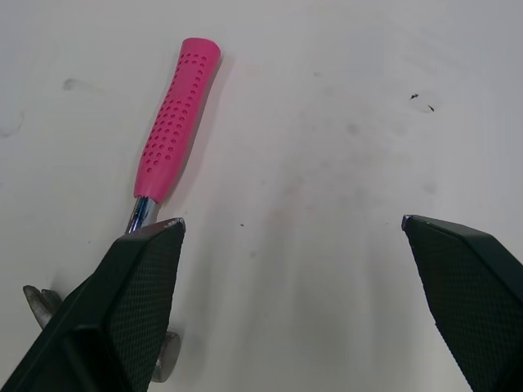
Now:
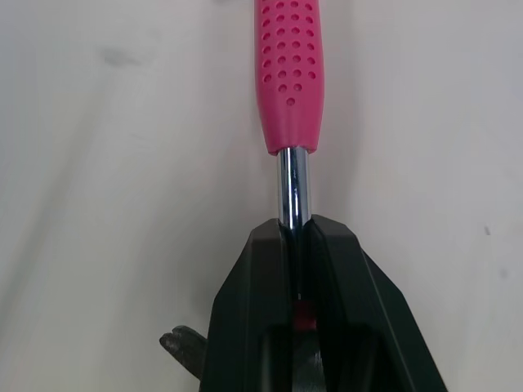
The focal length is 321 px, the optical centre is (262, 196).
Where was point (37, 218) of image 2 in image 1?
out of view
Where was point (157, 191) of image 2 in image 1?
[25, 218]
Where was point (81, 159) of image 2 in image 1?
out of view
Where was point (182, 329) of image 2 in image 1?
on the gripper
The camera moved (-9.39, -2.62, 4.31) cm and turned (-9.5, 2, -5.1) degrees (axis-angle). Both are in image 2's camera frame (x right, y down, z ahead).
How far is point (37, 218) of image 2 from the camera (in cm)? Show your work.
In image 1: out of view, so can't triangulate
Depth by eye: about 12.4 cm
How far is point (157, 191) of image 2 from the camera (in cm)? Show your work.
In image 1: (25, 218)
Lens distortion: small
Corrected for the turn = (25, 218) rotated by (9.5, -2, 5.1) degrees = (7, 142)
Shift in x = 7 - 157 = -150 px
Pixels from centre = 7 - 262 = -255 px
Depth = (focal length * move right - pixels from centre * move ahead) / shift = (321 * (-9.39) - (-255) * 4.31) / (-150) = (-3014.19 - (-1099.05)) / (-150) = -1915.14 / (-150) = 12.8 cm
